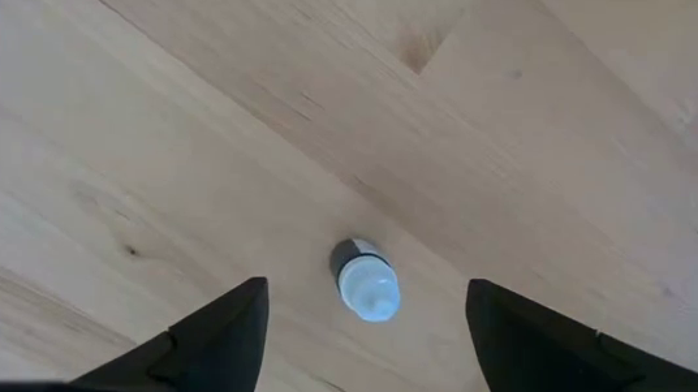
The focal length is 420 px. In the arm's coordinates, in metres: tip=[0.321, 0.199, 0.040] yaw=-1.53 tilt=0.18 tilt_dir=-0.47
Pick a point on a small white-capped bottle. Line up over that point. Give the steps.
Small white-capped bottle: at (362, 268)
Going straight down, the gripper lands at: (363, 276)
Error right in the picture ≈ 0.000 m
Error up in the picture ≈ 0.001 m
Picture right, in the arm's axes = (cos(yaw), sin(yaw)) = (cos(-1.53), sin(-1.53)) = (0.041, -0.999)
Picture up, in the arm's axes = (-sin(yaw), cos(yaw)) = (0.999, 0.041)
Move = error right × picture right + error up × picture up = 0.000 × (0.041, -0.999) + 0.001 × (0.999, 0.041) = (0.001, 0.000) m
Goal = tip + move = (0.321, 0.199) + (0.001, 0.000) = (0.322, 0.199) m
Distance to move = √(0.001² + 0.000²) = 0.001 m
Already lined up (within 0.02 m)? 0.001 < 0.02, so yes
